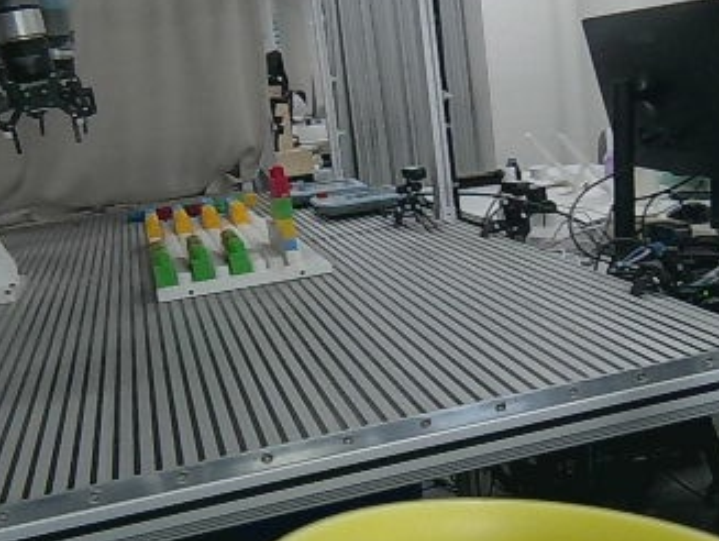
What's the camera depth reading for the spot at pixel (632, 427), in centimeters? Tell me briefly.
The spot at pixel (632, 427) sits about 107 centimetres away.
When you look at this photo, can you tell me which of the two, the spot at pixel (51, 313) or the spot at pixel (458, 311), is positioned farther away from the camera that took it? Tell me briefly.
The spot at pixel (51, 313) sits farther back.
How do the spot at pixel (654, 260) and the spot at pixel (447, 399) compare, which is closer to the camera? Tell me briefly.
The closer one is the spot at pixel (447, 399).
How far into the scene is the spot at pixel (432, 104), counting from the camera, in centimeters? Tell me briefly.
It's 216 centimetres away.
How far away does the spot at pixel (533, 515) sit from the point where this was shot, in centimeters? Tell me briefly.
Maybe 16 centimetres.
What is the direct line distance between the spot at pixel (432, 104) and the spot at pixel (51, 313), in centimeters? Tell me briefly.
roughly 89 centimetres
